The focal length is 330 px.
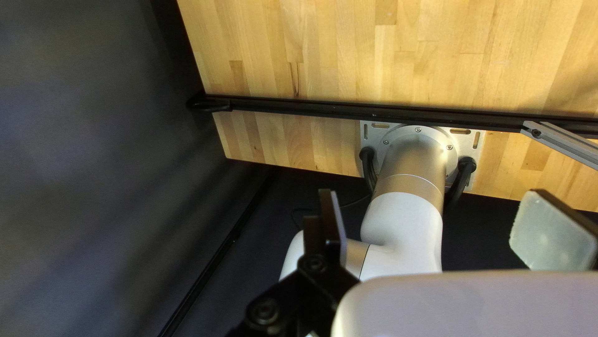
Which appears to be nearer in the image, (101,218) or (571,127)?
(571,127)

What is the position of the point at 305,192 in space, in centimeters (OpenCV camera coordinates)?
(2.8, 4.8, 108.5)

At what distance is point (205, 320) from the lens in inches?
30.25

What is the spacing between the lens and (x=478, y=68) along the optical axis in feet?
1.440

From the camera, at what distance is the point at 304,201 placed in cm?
105.3

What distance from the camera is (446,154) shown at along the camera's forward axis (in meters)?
0.495

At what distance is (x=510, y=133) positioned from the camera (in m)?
0.474

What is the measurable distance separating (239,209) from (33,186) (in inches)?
22.73

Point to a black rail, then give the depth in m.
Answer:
(349, 111), 0.533 m

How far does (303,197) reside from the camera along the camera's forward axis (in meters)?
1.065

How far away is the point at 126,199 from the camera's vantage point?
0.665m

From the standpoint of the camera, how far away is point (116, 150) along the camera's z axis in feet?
2.103

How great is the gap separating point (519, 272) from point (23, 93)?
64.2cm

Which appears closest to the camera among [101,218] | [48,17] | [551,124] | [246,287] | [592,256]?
[592,256]

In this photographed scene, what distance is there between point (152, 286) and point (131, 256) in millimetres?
100

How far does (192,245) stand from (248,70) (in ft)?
1.604

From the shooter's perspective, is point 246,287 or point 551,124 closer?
point 551,124

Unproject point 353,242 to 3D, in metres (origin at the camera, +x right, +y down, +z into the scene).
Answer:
(0.062, 0.071, 0.360)
